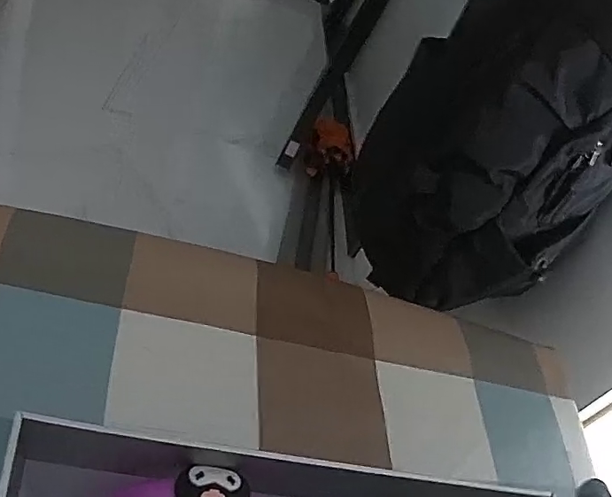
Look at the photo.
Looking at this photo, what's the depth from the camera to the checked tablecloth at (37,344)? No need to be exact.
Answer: About 0.20 m.
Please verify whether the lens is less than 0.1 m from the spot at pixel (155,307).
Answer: No
